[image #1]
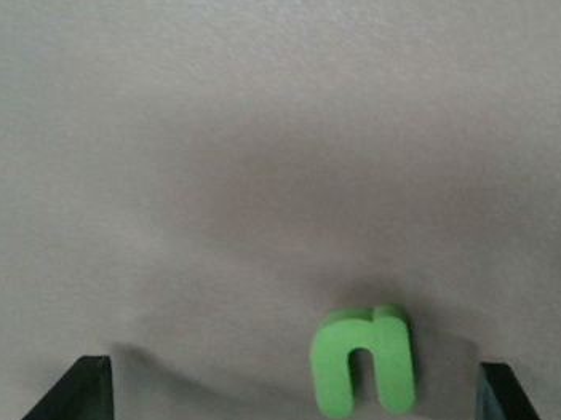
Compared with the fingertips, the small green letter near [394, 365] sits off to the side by 2.4 cm to the right.
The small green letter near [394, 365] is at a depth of 14.3 cm.
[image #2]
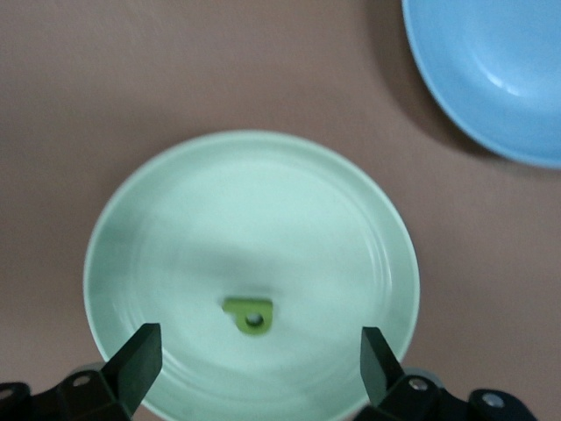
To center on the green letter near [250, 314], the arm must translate left.
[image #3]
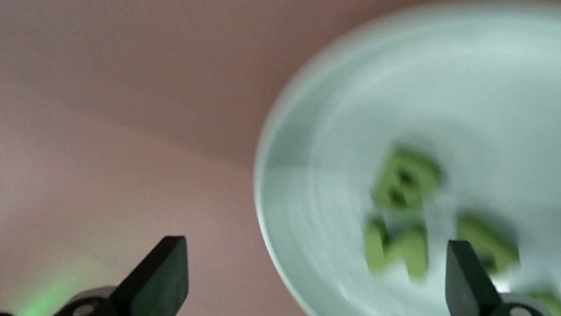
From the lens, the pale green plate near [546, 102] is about 16.3 cm away.
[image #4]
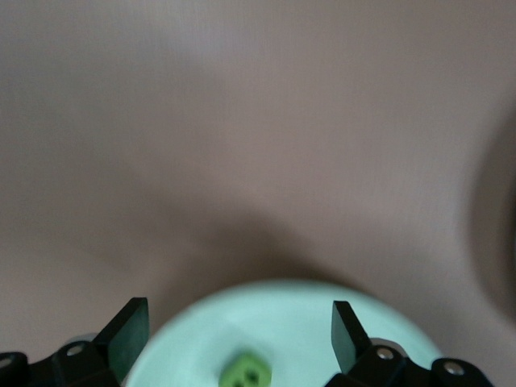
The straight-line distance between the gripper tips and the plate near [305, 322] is 4.2 cm.
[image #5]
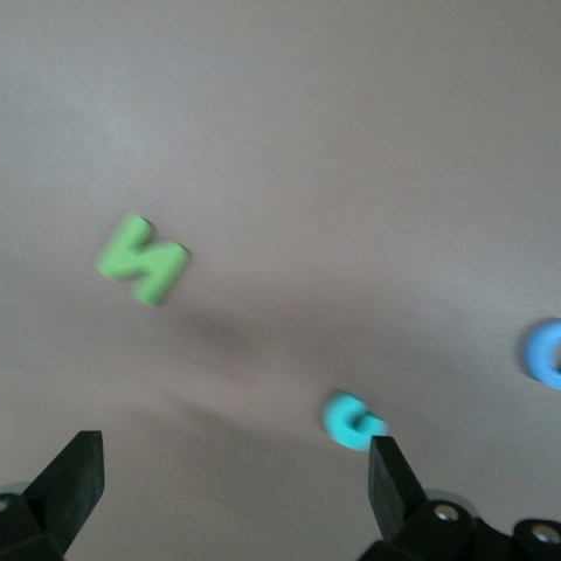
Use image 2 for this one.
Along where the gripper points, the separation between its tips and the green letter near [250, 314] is 5.7 cm.
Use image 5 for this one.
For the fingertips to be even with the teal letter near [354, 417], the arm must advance 5.4 cm.
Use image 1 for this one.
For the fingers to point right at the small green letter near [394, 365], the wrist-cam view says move up.
